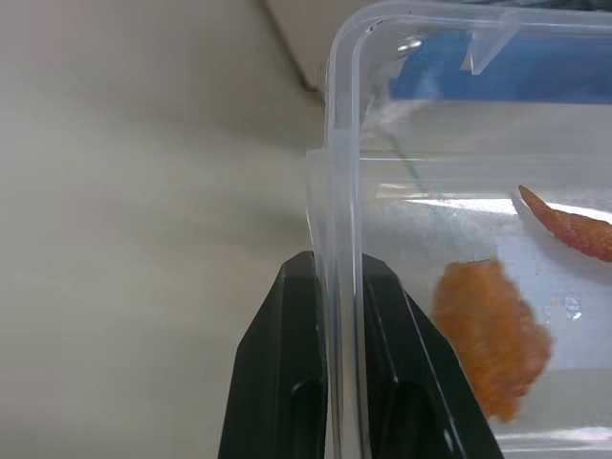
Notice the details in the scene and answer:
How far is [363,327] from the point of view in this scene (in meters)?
0.072

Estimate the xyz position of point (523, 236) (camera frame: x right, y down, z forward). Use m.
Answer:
(0.078, 0.002, 0.134)

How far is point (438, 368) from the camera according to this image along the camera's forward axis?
2.42 inches

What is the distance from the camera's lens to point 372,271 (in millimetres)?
78

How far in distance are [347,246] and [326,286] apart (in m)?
0.011

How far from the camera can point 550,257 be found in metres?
0.132

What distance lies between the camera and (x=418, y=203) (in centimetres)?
13.6

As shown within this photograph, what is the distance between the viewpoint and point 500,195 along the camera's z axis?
0.464 feet

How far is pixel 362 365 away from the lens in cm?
7.1

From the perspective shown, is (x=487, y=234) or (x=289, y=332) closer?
(x=289, y=332)

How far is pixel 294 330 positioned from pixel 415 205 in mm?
86

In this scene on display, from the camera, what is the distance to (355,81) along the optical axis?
8.6cm

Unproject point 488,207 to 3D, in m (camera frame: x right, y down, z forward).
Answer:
(0.067, -0.009, 0.138)

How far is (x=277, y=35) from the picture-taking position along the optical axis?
0.239m

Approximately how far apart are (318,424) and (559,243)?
0.119m

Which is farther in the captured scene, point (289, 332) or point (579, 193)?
point (579, 193)

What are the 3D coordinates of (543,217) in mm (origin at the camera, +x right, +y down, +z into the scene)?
(87, -5, 137)

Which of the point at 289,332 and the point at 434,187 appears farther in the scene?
the point at 434,187
